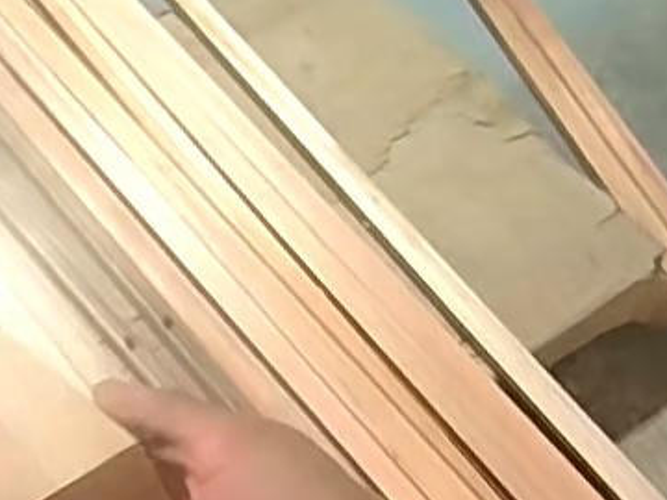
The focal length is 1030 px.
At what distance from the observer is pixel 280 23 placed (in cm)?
177.5

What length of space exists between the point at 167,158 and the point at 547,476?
73.1cm

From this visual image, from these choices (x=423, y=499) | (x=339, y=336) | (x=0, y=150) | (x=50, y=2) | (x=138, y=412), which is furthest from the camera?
(x=50, y=2)

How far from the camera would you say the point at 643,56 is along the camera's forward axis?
1989mm

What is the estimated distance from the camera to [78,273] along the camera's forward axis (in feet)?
4.80

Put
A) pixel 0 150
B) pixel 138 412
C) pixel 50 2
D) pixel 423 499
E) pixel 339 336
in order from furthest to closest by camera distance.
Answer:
pixel 50 2
pixel 0 150
pixel 339 336
pixel 423 499
pixel 138 412

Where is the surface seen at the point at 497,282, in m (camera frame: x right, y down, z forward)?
(0.239, 0.049, 1.531)

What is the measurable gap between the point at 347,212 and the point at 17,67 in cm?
62.3

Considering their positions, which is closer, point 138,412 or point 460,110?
point 138,412

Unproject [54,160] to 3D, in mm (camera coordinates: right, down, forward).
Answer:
(-429, -138, 1588)

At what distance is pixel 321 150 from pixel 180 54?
0.32 metres

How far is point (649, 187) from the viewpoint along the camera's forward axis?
174.7 centimetres

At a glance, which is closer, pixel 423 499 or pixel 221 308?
pixel 423 499

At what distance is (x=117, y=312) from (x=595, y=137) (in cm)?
89.3

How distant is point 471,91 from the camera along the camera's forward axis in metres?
1.68

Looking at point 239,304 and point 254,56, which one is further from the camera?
point 254,56

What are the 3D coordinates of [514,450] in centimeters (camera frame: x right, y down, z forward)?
(23.2, 25.9, 132.5)

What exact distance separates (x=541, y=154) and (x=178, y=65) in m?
0.60

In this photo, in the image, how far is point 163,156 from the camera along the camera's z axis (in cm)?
158.8

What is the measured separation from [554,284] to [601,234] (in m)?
0.13

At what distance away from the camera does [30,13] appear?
180.4 cm

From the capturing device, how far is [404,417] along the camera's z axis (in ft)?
4.37

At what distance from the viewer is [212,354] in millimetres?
1407
